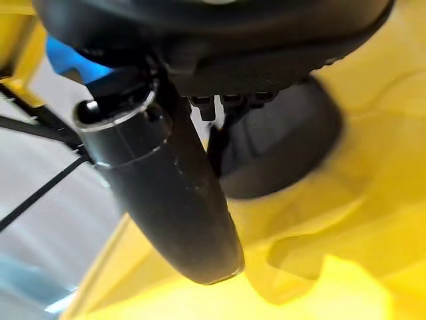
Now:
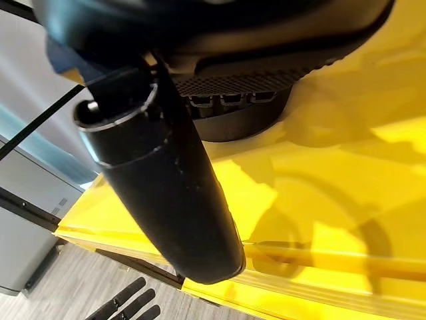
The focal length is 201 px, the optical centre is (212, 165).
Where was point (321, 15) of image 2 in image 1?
on the gripper
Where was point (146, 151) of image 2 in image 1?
on the gripper
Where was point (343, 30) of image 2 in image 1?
on the gripper
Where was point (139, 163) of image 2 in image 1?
on the gripper
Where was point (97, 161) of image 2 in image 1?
on the gripper
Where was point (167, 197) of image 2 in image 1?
on the gripper
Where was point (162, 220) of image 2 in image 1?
on the gripper
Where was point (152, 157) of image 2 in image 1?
on the gripper
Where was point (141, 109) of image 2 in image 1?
on the gripper
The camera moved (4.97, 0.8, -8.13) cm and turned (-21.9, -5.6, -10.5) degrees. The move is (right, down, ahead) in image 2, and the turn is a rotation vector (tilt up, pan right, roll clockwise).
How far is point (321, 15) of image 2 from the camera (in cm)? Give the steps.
Same point in image 1: it moves with the camera, so can't triangulate
Depth ≈ 4.7 cm
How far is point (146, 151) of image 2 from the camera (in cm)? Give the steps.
Same point in image 1: it moves with the camera, so can't triangulate
Depth ≈ 5.7 cm
